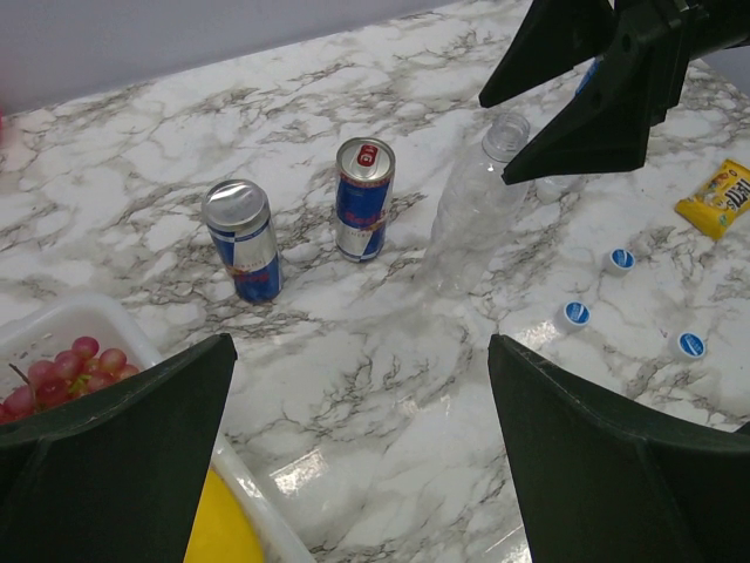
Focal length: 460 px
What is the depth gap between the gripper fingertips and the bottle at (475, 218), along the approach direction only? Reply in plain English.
Roughly 19.5 centimetres.
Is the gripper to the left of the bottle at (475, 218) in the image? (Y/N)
Y
